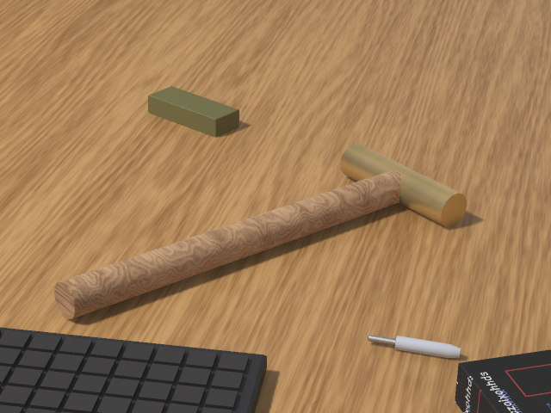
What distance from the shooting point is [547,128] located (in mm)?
1194

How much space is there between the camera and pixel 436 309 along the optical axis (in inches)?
36.01

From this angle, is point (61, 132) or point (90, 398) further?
point (61, 132)

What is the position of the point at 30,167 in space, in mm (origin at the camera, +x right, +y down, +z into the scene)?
(-192, -31, 1094)

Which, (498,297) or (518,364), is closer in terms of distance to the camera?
(518,364)

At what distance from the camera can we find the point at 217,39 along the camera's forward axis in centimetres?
137.5

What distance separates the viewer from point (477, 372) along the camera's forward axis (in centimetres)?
79.6

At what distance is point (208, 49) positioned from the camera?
53.05 inches

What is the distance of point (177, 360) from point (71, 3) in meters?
0.726

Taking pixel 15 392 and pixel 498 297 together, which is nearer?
pixel 15 392

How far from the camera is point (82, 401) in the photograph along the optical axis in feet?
2.555

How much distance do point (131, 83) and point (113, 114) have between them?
7.4 cm

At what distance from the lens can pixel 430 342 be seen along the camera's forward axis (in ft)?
2.824

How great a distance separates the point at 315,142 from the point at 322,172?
5.9cm

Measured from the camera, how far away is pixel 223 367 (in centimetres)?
81.3

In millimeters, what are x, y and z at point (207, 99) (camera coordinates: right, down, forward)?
(-58, -91, 1188)

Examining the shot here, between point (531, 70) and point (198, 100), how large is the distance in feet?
1.111

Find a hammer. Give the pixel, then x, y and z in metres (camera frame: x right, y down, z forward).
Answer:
(266, 231), at (-0.006, 0.018, 0.964)
